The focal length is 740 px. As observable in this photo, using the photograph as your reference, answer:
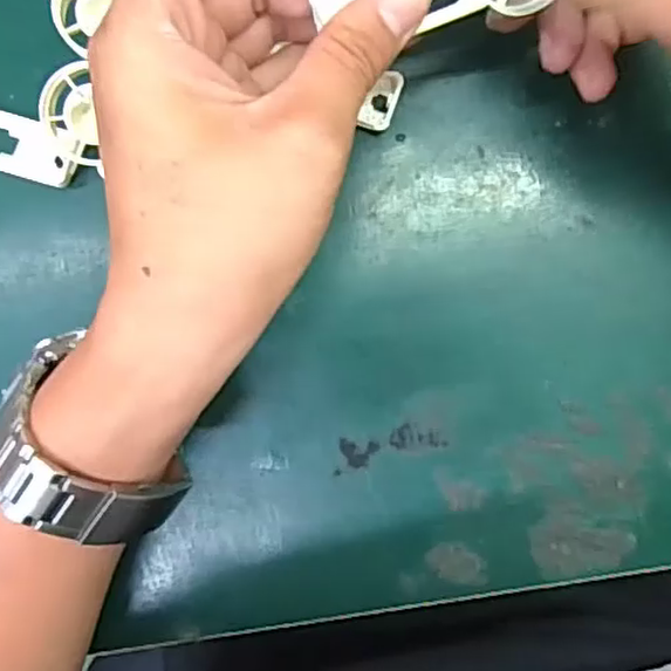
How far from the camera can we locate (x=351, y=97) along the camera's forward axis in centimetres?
20.3

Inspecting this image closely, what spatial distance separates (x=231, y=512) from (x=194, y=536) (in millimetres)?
19

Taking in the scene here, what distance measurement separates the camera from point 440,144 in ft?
1.00

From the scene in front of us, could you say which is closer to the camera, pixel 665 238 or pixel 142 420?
pixel 142 420

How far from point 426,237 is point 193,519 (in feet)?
0.50

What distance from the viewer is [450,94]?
0.996ft

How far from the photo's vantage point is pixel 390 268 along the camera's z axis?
0.31m

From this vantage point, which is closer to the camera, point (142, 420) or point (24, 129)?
point (142, 420)

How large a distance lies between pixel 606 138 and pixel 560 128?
0.061 feet

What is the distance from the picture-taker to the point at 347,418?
31.2 centimetres

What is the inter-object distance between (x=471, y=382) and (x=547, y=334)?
37mm

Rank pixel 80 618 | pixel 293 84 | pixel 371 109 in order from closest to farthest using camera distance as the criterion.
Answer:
pixel 293 84, pixel 80 618, pixel 371 109

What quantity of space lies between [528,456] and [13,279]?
0.747 ft

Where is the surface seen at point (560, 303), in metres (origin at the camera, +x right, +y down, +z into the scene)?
(0.092, -0.013, 0.306)

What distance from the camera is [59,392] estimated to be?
0.22m

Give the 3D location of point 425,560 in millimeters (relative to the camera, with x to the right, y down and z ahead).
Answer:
(36, 91, 314)

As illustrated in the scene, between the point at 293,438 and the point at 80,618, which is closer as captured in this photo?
the point at 80,618

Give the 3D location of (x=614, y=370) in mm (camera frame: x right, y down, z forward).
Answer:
(112, 14, 307)

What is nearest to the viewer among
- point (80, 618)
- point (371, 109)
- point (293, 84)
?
point (293, 84)

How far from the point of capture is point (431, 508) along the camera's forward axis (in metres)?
0.31

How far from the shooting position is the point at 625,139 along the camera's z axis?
299 millimetres

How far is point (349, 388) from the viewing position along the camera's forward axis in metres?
0.31

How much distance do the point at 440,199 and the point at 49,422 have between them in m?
0.17
